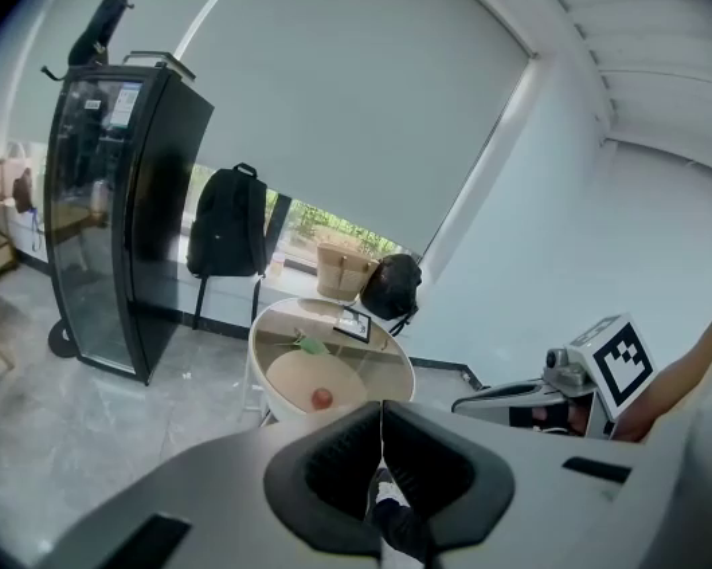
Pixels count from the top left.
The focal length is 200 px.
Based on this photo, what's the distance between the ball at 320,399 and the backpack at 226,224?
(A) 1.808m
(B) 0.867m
B
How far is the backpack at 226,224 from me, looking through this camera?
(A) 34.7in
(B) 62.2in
A
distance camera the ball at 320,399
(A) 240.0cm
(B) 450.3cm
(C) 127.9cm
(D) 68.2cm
D
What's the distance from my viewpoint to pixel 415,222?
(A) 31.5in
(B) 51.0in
B
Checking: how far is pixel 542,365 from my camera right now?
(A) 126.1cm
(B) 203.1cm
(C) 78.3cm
A
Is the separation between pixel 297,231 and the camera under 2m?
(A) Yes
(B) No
A
